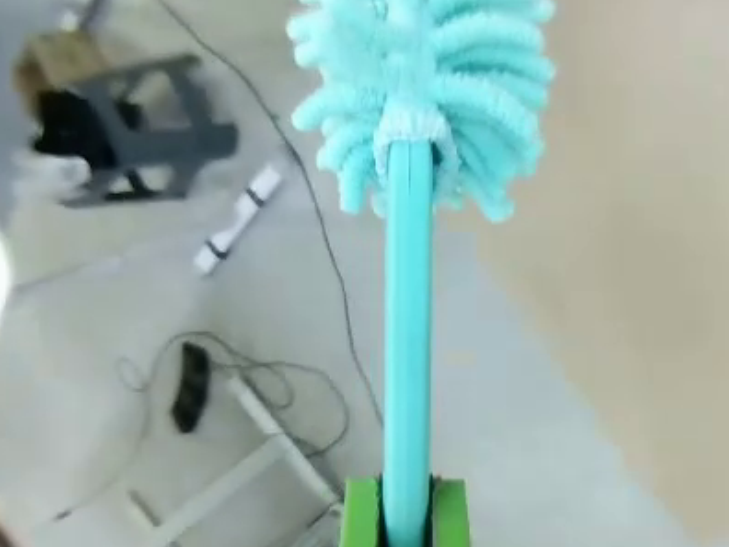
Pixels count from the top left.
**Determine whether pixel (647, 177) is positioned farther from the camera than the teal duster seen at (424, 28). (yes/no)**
yes

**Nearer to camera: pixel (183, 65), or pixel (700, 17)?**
pixel (700, 17)

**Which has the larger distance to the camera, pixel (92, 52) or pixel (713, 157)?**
pixel (92, 52)

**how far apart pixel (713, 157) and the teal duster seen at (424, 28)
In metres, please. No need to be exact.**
0.37

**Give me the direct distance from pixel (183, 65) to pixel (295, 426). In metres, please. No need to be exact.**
1.09

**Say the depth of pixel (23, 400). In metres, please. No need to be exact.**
2.85

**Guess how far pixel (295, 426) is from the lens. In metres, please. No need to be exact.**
1.94

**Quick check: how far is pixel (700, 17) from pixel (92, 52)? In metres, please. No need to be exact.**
2.02

